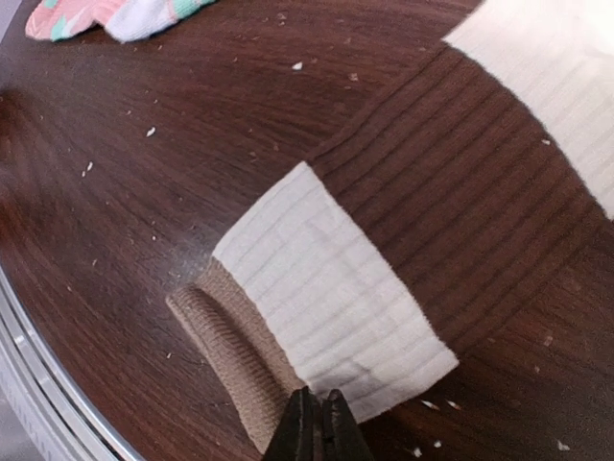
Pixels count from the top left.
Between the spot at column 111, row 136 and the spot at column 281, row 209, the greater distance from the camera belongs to the spot at column 111, row 136.
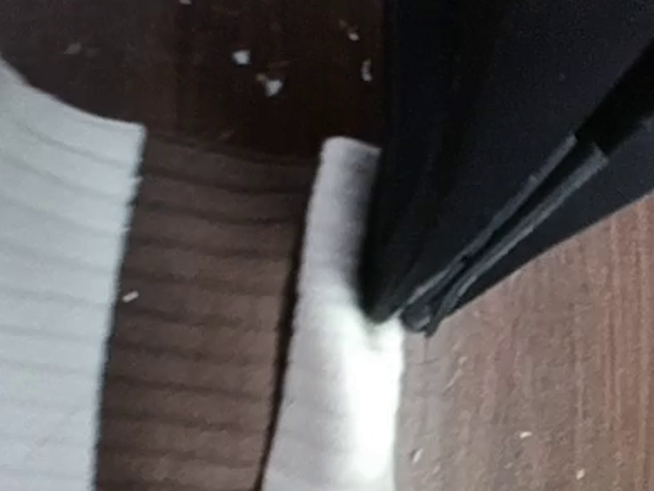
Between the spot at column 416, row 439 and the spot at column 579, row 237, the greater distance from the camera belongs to the spot at column 579, row 237.
